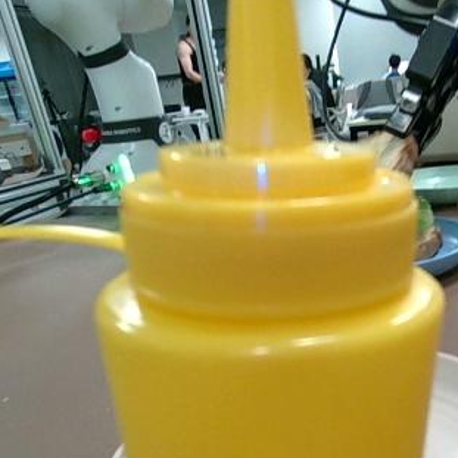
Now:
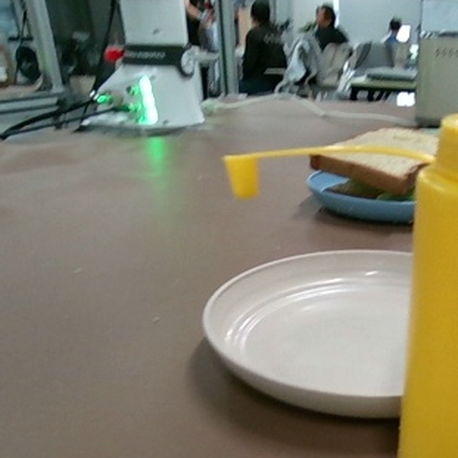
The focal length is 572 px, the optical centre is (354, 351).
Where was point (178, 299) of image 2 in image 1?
[107, 432]
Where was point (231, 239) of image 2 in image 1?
hidden
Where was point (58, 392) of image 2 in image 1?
out of view
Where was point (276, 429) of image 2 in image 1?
out of view
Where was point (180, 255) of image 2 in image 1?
hidden
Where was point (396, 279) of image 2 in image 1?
hidden
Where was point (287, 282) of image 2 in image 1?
hidden
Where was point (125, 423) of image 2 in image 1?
out of view
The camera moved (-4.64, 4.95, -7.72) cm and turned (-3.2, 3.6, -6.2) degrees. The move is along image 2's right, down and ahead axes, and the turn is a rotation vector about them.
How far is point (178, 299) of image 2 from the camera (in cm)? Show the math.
Same point in image 1: (107, 432)
Lens distortion: small
With the camera's turn undone = (107, 432) rotated by (3.2, -3.6, 6.2) degrees = (59, 372)
Disparity in x = 59 - 178 = -119 px
Pixels from centre = 59 - 354 = -295 px
Depth = (focal length * move right - pixels from centre * move ahead) / disparity = (572 * (-4.64) - (-295) * (-7.72)) / (-119) = (-2654.08 - 2277.4) / (-119) = -4931.48 / (-119) = 41.4 cm
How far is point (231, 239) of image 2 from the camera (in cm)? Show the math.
Same point in image 1: hidden, so can't triangulate
Estimated depth ~ 53.0 cm
